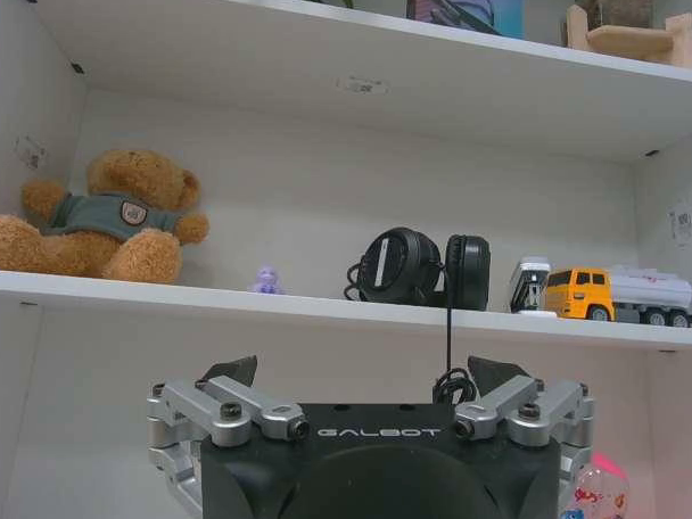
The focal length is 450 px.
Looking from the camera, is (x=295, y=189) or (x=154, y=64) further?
(x=295, y=189)

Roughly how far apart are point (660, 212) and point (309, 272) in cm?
60.7

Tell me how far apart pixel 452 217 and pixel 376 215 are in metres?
0.131

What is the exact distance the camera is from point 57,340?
2.016 feet

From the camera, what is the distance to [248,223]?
27.16 inches

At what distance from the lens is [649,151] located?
2.558ft

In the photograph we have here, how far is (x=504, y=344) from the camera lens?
2.360ft

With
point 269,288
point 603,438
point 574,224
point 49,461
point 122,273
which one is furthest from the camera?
point 574,224

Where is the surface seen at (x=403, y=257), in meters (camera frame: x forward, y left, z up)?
(0.499, -0.064, 0.002)

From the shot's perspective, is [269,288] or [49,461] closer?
[269,288]

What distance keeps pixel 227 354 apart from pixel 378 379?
0.750 feet

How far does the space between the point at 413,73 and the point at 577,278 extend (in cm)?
36.2

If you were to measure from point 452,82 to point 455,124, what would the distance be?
11.2cm

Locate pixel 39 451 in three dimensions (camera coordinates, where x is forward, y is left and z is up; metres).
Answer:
(0.585, 0.409, -0.256)

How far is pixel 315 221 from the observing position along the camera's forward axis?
709 mm

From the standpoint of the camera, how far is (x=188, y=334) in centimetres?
64.4

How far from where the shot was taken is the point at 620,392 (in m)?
0.739

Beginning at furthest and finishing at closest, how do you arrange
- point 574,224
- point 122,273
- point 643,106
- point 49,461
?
point 574,224
point 643,106
point 49,461
point 122,273

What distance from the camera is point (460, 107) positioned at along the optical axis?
2.220ft

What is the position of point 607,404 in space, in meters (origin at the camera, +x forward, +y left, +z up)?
(0.731, -0.429, -0.239)

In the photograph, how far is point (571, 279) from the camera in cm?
62.1

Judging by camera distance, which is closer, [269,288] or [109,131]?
[269,288]

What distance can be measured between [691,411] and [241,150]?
0.798 m
